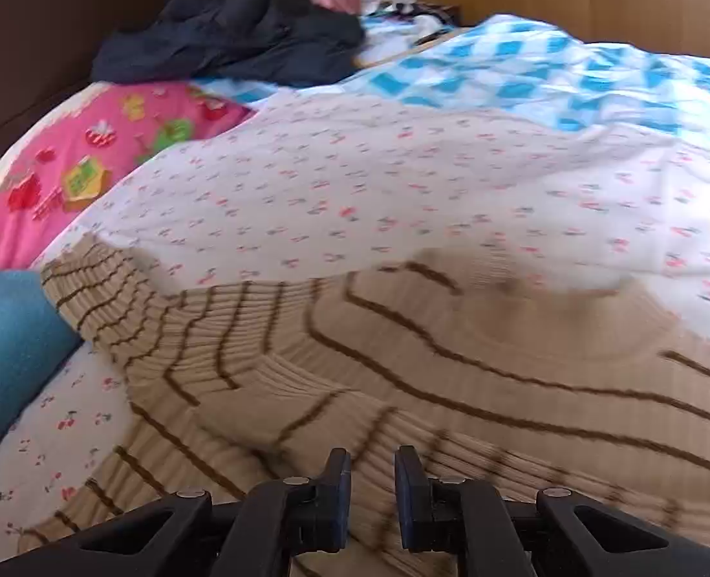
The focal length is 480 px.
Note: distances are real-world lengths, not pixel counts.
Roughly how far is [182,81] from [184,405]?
0.657 metres

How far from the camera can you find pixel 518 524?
78 mm

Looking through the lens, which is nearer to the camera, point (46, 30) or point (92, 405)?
point (92, 405)

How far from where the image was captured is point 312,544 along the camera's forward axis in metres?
0.086

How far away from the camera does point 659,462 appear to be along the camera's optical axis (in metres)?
0.175

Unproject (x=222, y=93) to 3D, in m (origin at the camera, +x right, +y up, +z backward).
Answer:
(-0.222, 0.332, -0.747)

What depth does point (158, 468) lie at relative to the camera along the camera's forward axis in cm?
22.6

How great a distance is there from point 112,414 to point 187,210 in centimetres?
25.9

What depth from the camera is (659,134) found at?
431 millimetres

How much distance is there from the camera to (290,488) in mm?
90

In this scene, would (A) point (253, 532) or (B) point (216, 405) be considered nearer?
(A) point (253, 532)

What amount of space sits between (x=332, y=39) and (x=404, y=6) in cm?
82.5

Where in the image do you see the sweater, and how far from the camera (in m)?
[500, 374], 0.235 m

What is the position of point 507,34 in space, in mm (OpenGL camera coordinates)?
(327, 569, -923)

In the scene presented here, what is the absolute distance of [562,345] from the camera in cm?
24.1

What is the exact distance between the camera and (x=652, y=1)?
146.2 cm

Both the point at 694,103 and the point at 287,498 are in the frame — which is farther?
the point at 694,103

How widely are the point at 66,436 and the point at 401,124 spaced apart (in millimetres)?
477
